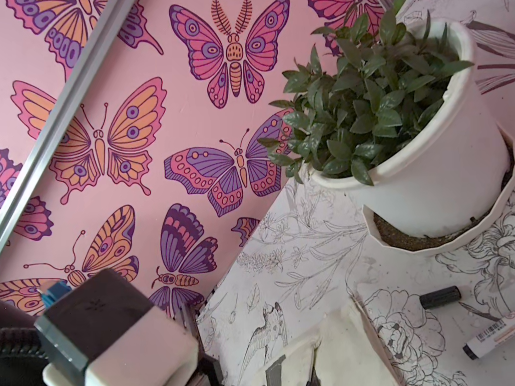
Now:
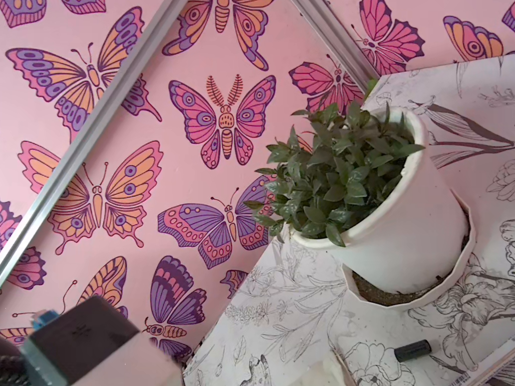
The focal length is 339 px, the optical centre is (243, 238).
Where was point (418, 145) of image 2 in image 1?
[465, 61]
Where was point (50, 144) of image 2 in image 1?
[44, 84]
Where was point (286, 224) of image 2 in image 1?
[304, 164]
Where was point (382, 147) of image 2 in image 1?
[420, 66]
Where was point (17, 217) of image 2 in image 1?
[17, 165]
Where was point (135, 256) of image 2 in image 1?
[143, 205]
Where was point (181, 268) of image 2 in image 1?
[190, 216]
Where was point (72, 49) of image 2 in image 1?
out of view
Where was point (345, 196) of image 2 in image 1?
[374, 127]
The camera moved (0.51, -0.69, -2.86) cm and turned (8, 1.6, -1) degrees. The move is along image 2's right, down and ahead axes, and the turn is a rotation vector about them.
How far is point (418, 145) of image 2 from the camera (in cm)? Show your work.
Match in image 1: (465, 61)
Lens distortion: small, but non-square pixels can throw off triangulation
Depth ≈ 30.0 cm
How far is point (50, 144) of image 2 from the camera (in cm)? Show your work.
Match in image 1: (44, 84)
Lens distortion: small, but non-square pixels can throw off triangulation
Depth ≈ 59.2 cm
